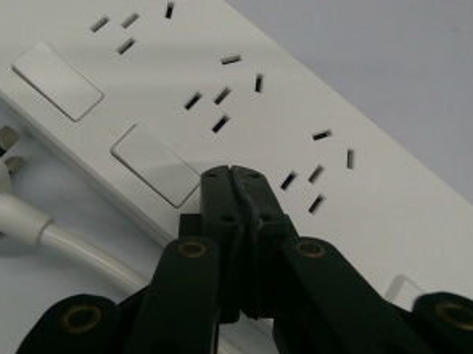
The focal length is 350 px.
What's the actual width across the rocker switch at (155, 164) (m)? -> roughly 0.013 m
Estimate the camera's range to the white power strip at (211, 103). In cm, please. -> roughly 12.3 cm
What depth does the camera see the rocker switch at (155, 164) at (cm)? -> roughly 11.4 cm
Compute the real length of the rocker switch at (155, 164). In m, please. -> roughly 0.028 m
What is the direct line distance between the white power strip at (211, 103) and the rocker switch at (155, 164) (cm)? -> roughly 3.1 cm
